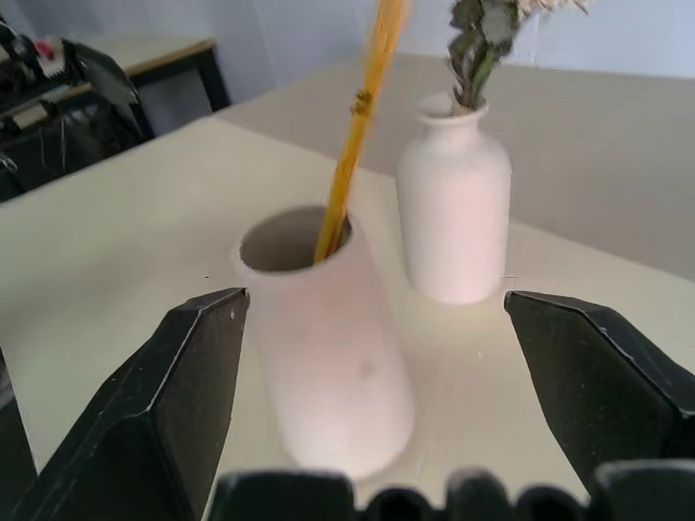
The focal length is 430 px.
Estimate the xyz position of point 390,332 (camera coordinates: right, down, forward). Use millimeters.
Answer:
(23, 35, 207)

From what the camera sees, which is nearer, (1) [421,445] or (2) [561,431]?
(2) [561,431]

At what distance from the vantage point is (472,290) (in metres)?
0.316

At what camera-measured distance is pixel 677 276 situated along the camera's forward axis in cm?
30.2

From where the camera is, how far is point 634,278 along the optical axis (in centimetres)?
30.7

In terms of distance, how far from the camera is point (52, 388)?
32.3 cm

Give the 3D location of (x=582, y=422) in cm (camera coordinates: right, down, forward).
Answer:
(4.3, 2.9, 7.5)

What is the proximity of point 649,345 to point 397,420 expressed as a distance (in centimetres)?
17.6

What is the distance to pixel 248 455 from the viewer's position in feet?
0.812

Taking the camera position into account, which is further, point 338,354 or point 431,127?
point 431,127

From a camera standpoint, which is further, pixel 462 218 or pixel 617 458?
pixel 462 218

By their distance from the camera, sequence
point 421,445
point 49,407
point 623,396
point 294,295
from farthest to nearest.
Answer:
point 49,407, point 421,445, point 294,295, point 623,396

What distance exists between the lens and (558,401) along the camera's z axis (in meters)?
0.083

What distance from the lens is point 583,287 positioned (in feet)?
1.011

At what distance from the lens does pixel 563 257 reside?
335 millimetres

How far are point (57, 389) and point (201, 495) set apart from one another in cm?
32.4

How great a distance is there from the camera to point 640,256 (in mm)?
324

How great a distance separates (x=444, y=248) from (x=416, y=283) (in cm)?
4.6

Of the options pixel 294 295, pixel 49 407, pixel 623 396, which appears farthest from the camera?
pixel 49 407

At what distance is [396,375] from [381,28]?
157mm

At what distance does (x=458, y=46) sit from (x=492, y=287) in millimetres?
169

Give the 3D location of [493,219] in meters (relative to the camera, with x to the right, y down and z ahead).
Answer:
(0.102, -0.027, 0.287)

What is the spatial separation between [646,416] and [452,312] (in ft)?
0.836
